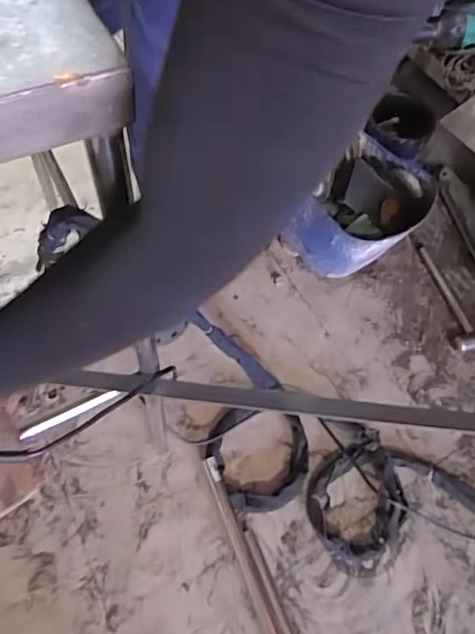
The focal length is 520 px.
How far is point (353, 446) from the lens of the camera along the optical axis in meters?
1.050

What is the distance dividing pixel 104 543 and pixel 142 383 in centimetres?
46.2

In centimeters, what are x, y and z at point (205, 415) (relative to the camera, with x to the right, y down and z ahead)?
(-6.6, 18.4, 105.5)

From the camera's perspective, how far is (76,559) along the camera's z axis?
3.048ft

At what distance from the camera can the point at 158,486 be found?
39.21 inches

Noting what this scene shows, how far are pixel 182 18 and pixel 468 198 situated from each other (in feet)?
4.275

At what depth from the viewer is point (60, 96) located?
23.8 cm

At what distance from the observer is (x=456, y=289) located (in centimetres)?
128.2

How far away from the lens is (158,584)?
928 mm

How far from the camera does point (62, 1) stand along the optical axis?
0.260m

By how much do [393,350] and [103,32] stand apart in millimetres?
1038

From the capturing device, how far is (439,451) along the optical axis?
108.1 centimetres

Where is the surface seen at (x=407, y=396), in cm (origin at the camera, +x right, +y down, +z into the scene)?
(34.8, 15.4, 113.1)

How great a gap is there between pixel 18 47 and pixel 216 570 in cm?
89.5

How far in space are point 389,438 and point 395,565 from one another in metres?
0.216

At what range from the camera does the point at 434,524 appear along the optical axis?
1.034m

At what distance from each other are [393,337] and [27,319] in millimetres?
979

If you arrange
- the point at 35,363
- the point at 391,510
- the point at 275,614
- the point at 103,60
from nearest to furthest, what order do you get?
the point at 103,60 → the point at 35,363 → the point at 275,614 → the point at 391,510

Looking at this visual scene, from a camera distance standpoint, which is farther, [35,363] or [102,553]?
[102,553]

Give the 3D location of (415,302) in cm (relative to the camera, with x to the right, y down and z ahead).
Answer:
(41.5, -4.3, 124.7)

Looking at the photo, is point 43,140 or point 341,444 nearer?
point 43,140

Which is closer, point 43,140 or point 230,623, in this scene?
point 43,140

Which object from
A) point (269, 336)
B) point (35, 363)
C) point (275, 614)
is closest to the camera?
point (35, 363)
